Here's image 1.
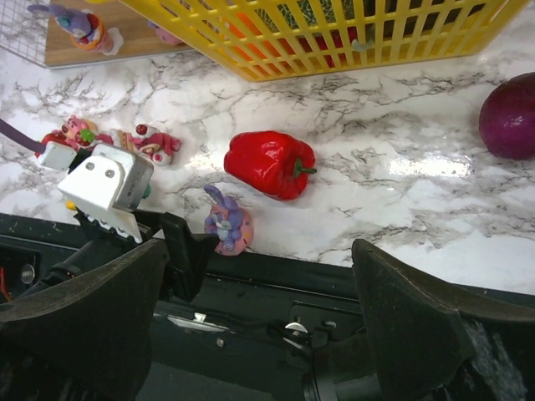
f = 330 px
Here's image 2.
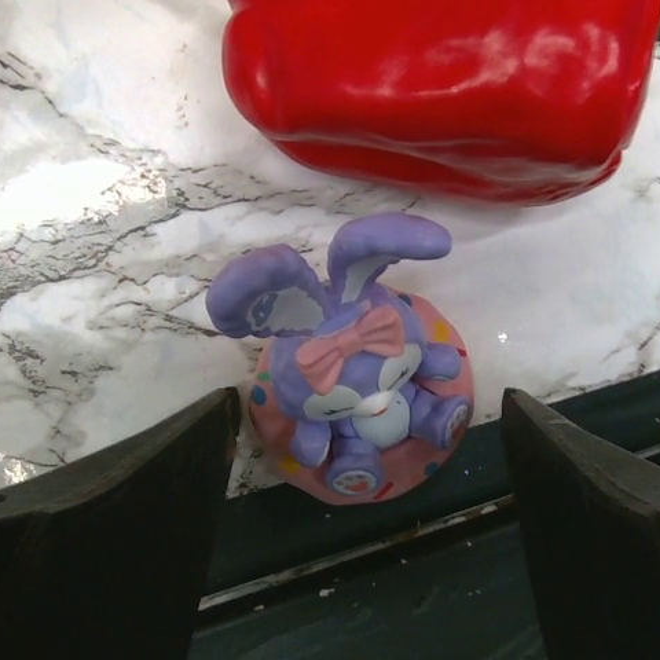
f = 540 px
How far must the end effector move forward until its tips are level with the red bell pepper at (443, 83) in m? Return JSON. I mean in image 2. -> {"answer_m": 0.014}
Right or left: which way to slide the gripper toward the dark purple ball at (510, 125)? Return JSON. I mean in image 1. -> {"answer": "right"}
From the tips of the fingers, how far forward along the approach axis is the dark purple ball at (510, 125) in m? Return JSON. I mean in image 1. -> {"answer_m": 0.145}
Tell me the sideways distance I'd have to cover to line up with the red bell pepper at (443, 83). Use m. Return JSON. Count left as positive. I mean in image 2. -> {"left_m": -0.016}
